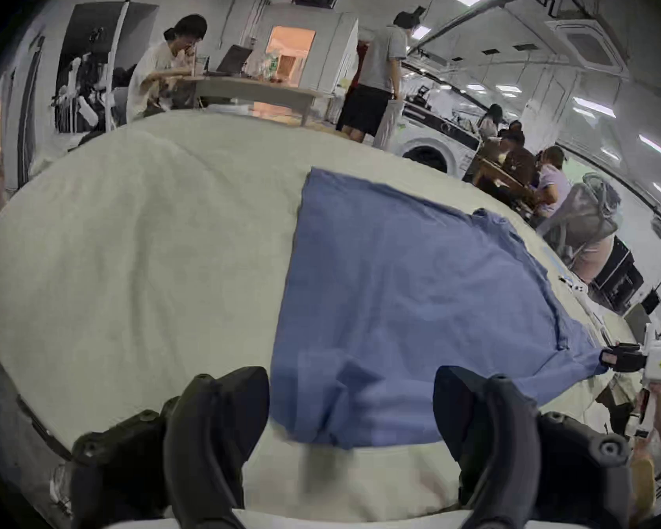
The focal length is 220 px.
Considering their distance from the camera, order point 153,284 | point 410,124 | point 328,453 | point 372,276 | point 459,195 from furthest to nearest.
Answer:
point 410,124 > point 459,195 > point 372,276 > point 153,284 > point 328,453

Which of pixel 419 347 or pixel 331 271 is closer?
pixel 419 347

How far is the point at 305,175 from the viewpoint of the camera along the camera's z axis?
408mm

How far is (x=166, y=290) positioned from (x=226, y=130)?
1.966 ft

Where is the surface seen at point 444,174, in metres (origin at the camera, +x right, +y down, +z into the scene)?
(0.583, -0.468, 0.998)

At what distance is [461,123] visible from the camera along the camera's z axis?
1293 mm

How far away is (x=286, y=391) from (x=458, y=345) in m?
0.177

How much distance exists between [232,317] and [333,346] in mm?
88

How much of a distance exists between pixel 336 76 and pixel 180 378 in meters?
6.322

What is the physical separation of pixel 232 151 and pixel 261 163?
95 mm

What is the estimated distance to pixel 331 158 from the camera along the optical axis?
562mm

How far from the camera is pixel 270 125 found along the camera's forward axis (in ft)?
2.444

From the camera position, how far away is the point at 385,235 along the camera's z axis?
31.2 centimetres

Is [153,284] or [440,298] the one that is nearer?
[153,284]

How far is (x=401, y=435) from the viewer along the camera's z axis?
134 mm

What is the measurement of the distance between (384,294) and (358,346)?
0.231ft

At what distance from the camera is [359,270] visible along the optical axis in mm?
246

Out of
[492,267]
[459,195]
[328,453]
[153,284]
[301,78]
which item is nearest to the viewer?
[328,453]

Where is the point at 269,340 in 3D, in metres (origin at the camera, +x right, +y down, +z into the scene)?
(-0.049, 0.060, 0.169)

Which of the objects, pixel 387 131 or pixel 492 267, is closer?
pixel 492 267

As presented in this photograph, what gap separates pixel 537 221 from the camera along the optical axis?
3.566 feet

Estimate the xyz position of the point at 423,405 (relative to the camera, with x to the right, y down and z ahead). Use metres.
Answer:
(0.075, 0.117, 0.151)

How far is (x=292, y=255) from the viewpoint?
240mm
